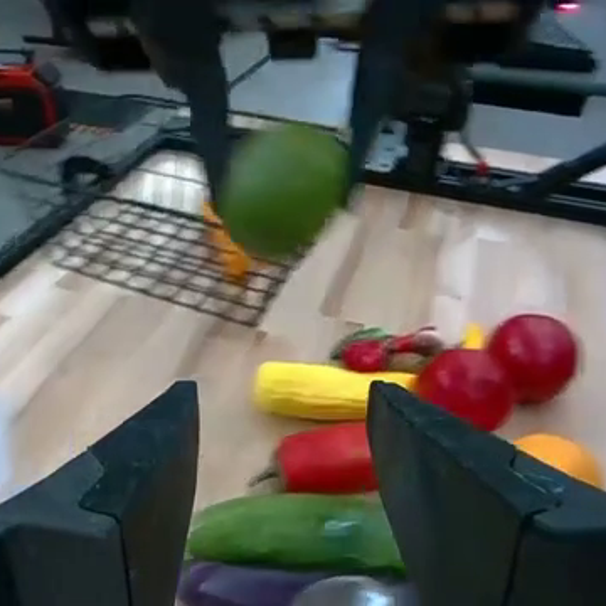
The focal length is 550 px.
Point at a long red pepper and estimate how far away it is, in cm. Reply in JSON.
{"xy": [322, 463], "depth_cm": 35.8}
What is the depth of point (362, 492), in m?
0.367
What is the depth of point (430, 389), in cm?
38.4
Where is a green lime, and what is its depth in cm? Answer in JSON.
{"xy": [285, 186], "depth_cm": 18.5}
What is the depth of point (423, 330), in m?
0.486
